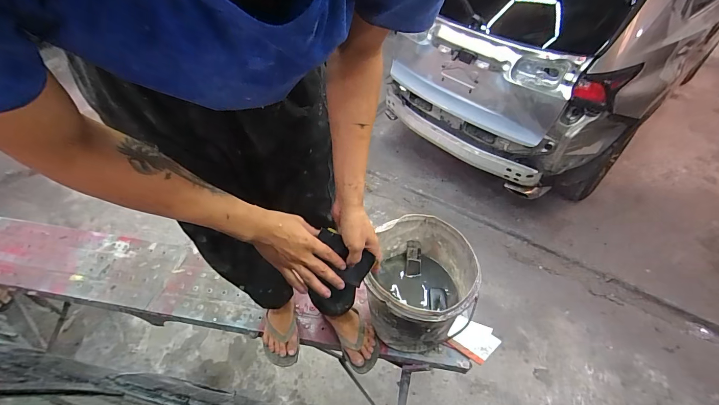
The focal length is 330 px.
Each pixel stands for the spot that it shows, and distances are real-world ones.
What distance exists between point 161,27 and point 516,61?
1.855 metres

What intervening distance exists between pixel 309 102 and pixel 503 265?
2054mm

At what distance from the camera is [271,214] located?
1.620ft

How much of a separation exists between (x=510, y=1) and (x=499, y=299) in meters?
1.889

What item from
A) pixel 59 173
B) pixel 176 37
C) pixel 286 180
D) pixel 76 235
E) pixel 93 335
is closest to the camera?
pixel 176 37

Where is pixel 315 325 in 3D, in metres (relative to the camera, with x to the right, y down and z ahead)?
(-0.134, 0.375, 1.017)

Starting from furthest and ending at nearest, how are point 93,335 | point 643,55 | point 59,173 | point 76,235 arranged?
point 93,335 > point 643,55 > point 76,235 > point 59,173

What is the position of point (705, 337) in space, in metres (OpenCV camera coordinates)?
(1.961, 0.766, 1.850)

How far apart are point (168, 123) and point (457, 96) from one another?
1828 mm

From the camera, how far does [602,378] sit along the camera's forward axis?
1.761 metres

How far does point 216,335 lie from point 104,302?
973 mm

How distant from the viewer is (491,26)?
7.239 ft

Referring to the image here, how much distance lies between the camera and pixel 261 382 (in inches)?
68.32

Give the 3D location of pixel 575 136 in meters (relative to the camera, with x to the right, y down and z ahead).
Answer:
(1.188, -0.362, 1.810)

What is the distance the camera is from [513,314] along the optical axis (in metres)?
1.971

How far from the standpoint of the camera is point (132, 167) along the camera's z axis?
0.366 meters

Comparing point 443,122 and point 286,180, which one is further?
point 443,122

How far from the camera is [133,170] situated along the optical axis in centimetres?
36.6

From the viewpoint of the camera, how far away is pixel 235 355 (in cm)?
185.3

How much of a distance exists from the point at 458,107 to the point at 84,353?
2.556m

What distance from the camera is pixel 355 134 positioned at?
0.497 meters

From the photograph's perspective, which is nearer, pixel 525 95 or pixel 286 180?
pixel 286 180

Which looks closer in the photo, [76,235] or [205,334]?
[76,235]
